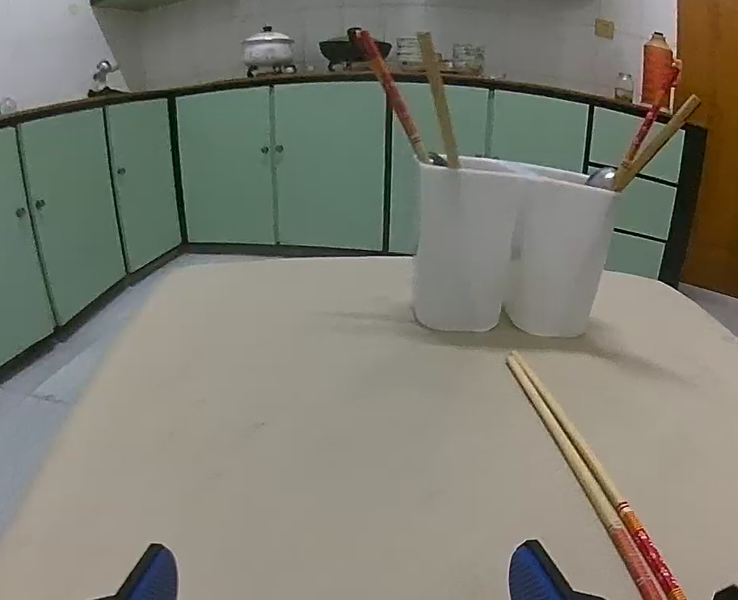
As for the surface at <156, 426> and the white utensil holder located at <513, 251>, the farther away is the white utensil holder located at <513, 251>.
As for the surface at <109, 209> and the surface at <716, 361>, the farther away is the surface at <109, 209>.
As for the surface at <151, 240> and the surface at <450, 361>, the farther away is the surface at <151, 240>.
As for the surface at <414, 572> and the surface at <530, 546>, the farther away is the surface at <414, 572>.
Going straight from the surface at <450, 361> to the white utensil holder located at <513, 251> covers 9.5 centimetres.
